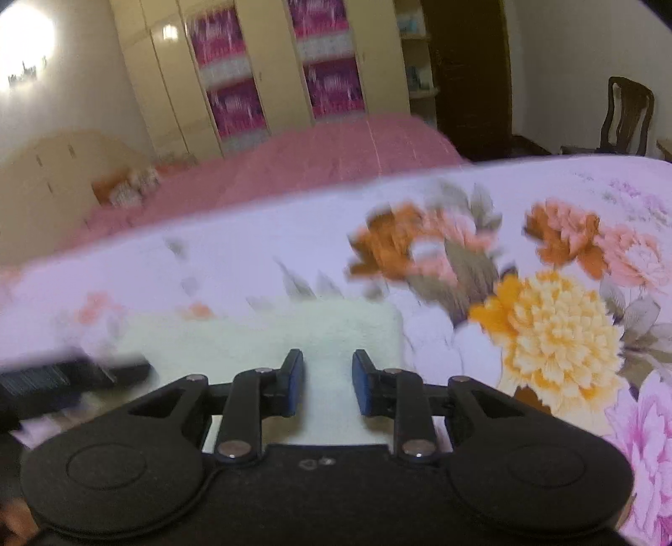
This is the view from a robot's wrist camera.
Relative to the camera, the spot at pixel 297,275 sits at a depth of 10 inches.
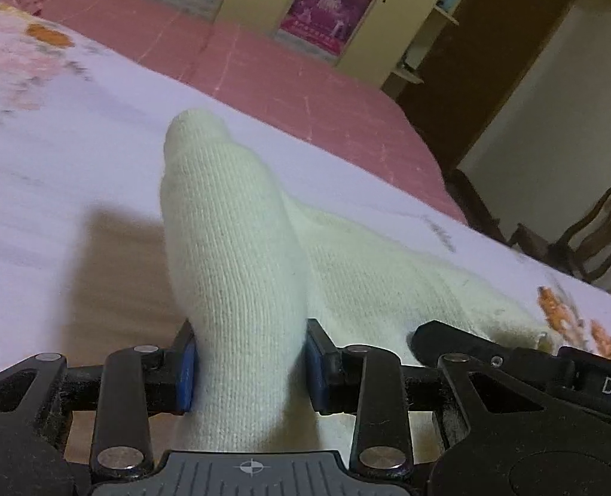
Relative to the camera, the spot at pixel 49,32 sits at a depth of 14 inches.
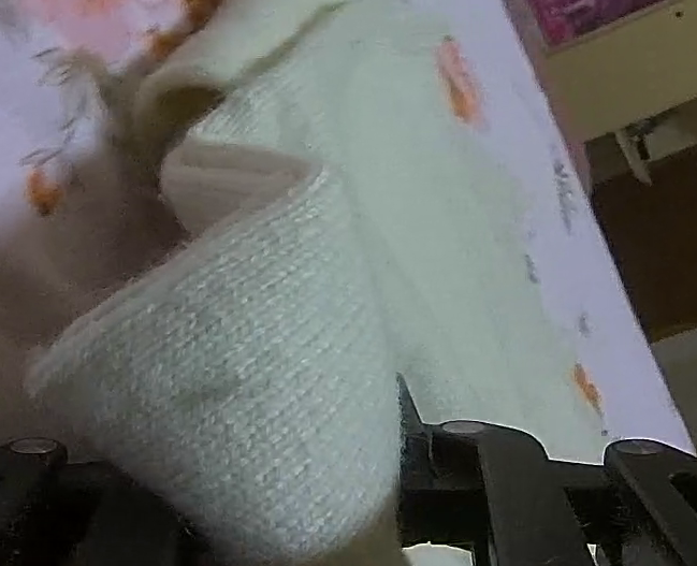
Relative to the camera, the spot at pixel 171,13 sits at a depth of 5 inches.
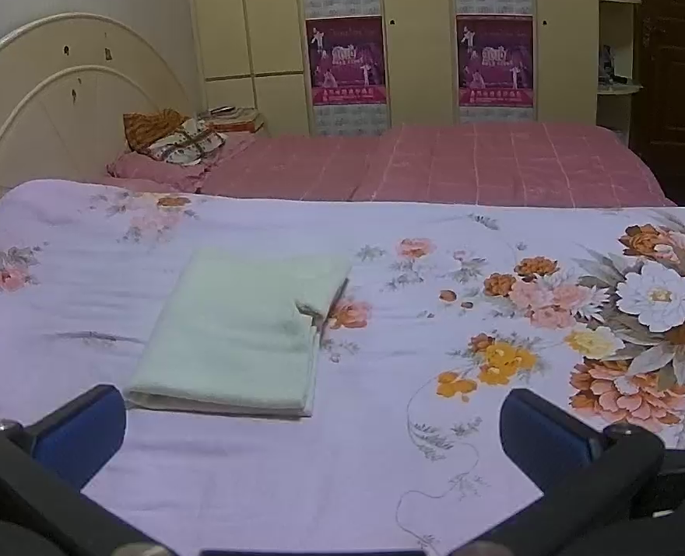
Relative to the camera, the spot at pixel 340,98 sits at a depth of 109 inches.
